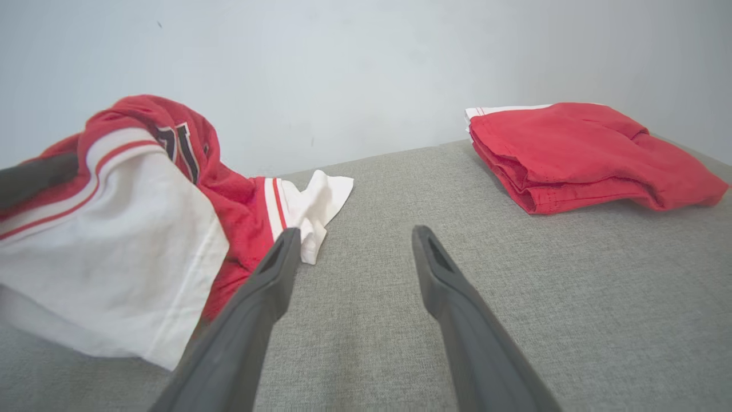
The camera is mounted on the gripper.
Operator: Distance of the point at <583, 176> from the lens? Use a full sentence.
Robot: The distance from the camera to the point at <583, 176> is 0.198 m.
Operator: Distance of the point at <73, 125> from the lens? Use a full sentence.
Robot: The distance from the camera to the point at <73, 125> is 0.522 m.
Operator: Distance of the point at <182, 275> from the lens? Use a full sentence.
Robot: The distance from the camera to the point at <182, 275> is 0.170 m.
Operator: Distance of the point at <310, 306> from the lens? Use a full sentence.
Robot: The distance from the camera to the point at <310, 306> is 0.187 m.
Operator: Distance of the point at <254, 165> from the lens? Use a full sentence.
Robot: The distance from the camera to the point at <254, 165> is 0.567 m.
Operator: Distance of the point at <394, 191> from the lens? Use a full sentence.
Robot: The distance from the camera to the point at <394, 191> is 0.285 m.
